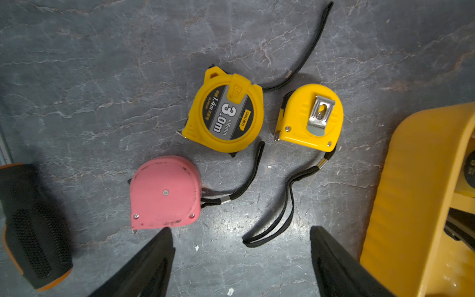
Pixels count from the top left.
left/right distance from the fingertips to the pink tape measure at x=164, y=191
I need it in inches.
left 2.5
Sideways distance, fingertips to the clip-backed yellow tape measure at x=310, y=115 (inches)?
right 2.5
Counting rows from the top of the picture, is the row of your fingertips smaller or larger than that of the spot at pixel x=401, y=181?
larger
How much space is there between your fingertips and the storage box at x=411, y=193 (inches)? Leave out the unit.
6.6
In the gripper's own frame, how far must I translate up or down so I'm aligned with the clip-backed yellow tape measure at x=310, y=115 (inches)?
up 1.7
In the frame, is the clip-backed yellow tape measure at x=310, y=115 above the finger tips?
yes
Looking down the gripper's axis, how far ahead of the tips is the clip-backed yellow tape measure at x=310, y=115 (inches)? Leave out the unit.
3.1
